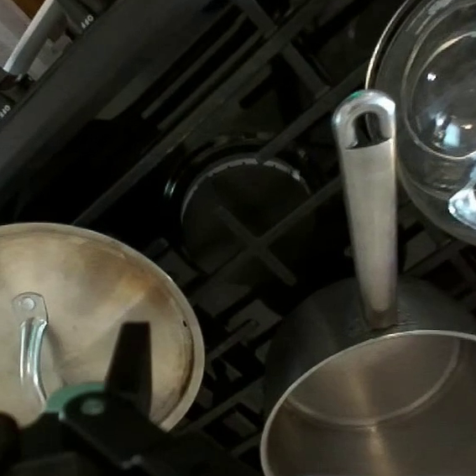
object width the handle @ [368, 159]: 2.5 centimeters
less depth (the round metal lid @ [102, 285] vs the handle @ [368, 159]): the handle
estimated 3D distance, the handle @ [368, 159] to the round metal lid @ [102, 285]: 17.3 centimeters
